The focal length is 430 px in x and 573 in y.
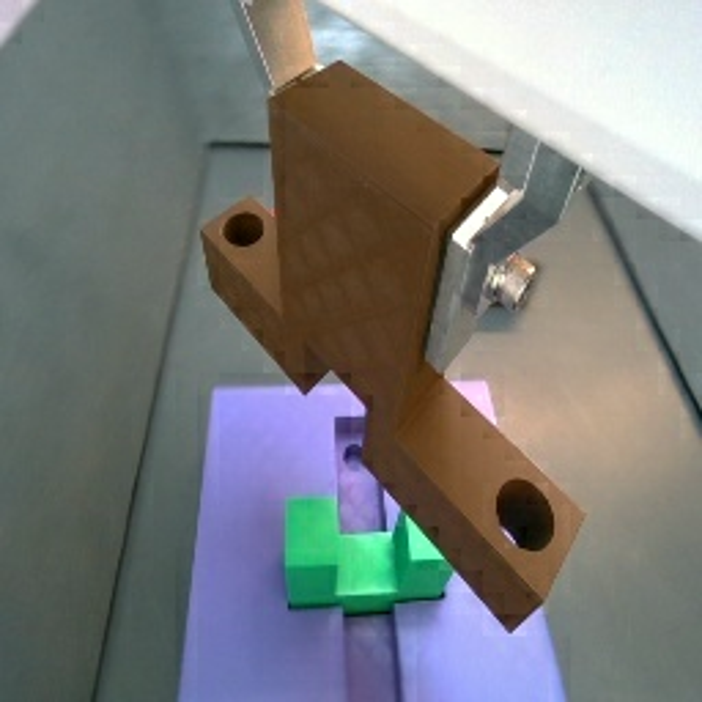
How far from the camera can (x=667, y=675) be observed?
313 mm

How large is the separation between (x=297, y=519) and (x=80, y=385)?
224 millimetres

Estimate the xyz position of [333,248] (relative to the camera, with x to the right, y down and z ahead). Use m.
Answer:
(-0.003, -0.026, 0.142)

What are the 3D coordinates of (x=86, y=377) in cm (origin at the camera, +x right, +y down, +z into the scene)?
(-21.5, 1.4, 35.7)

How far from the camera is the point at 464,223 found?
0.114 m

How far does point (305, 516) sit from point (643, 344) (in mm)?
422

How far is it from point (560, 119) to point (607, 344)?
47.5cm

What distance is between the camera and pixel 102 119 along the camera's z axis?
1.485 feet

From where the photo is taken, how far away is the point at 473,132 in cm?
62.1

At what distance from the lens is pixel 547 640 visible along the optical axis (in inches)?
10.69

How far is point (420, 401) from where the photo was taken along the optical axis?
0.173m

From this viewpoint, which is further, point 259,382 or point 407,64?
point 407,64

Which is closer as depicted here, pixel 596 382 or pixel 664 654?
pixel 664 654

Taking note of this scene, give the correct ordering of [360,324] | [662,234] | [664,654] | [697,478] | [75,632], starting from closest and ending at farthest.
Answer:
[360,324] → [75,632] → [664,654] → [697,478] → [662,234]

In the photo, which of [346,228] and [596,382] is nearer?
[346,228]

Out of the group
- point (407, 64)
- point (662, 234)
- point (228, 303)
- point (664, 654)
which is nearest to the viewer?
point (228, 303)

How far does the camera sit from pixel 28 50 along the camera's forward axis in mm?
399

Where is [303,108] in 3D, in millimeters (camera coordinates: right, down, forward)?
(-12, -57, 133)

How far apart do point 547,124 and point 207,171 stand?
22.86 inches

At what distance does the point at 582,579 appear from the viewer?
0.343m

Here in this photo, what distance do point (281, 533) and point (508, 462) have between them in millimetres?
181

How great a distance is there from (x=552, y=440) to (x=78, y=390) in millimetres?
420

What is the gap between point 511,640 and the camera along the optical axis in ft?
0.890
